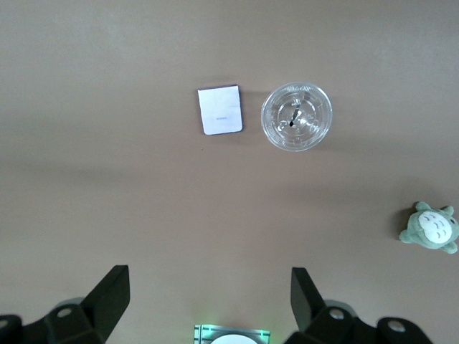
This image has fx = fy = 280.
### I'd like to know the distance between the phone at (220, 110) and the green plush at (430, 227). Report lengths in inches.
approx. 18.1in

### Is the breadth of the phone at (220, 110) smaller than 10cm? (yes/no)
yes

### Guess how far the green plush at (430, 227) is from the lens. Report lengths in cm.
approx. 52.7cm

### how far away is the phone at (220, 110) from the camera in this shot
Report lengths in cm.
approx. 52.2cm

